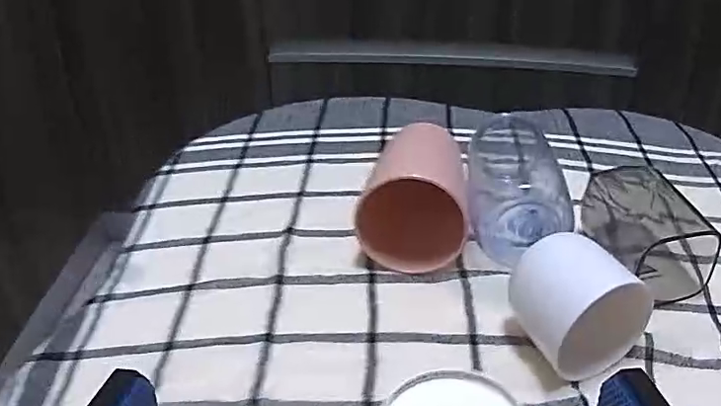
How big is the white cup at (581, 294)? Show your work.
Actual span ≈ 6.4 cm
Endpoints: (535, 346), (615, 259)
Span in the image = √((615 − 535)² + (346 − 259)²) = 118 px
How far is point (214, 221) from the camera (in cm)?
45.7
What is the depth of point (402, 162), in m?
0.395
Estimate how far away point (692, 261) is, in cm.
39.3
